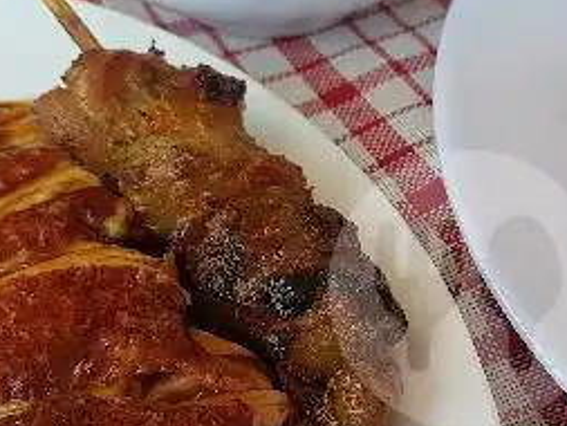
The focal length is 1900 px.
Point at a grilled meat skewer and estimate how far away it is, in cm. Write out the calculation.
Pixel: (243, 234)
Edge pixels: (90, 54), (386, 422)
Apparent span = √((386 − 90)² + (422 − 54)²) = 472 px
Physical span ≈ 11.6 cm
Depth = focal length × physical span / apparent span = 1900 × 11.6 / 472 = 46.7 cm
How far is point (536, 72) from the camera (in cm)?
54.4
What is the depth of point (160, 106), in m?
0.484
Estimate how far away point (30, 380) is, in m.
0.423
